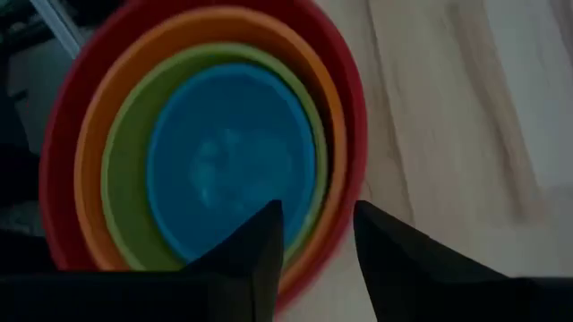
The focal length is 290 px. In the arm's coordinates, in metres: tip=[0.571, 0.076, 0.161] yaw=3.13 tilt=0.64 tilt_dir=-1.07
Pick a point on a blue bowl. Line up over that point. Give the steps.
Blue bowl: pixel (231, 156)
Spot straight below the gripper: (344, 212)
Gap right in the picture: about -0.100 m
Gap up in the picture: about 0.048 m
Picture right, in the arm's axes = (cos(yaw), sin(yaw)) = (cos(3.13), sin(3.13)) = (-1.000, 0.012)
Picture up, in the arm's axes = (-sin(yaw), cos(yaw)) = (-0.012, -1.000)
Move = gap right * picture right + gap up * picture up = -0.100 * (-1.000, 0.012) + 0.048 * (-0.012, -1.000) = (0.099, -0.049) m
Goal = tip + move = (0.571, 0.076) + (0.099, -0.049) = (0.670, 0.027) m
Distance to move = sqrt(0.099^2 + (-0.049)^2) = 0.110 m
Lined up to begin with (within 0.02 m)? 0.110 >= 0.02, so no
